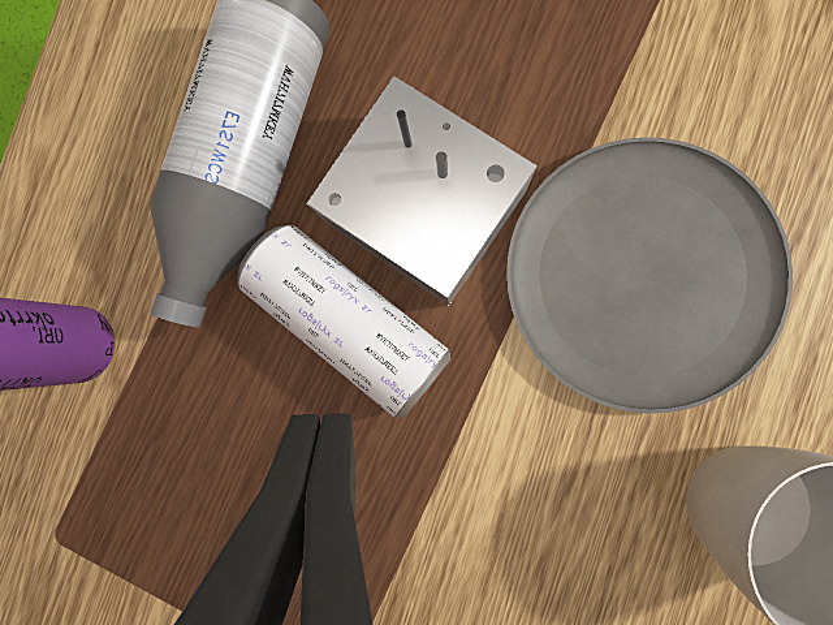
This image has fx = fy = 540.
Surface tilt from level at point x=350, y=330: 1 deg
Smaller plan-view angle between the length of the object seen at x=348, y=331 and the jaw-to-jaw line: 40 deg
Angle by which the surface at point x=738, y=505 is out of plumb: 2 deg
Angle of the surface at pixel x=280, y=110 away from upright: 28 deg
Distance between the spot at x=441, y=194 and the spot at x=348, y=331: 3.7 in
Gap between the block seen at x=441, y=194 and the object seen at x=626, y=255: 0.2 in
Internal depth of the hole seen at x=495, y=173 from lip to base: 0.6 in
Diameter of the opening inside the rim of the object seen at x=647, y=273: 6.7 in
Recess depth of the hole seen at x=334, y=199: 0.3 in
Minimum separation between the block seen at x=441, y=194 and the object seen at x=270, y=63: 1.2 in
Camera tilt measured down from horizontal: 84 deg
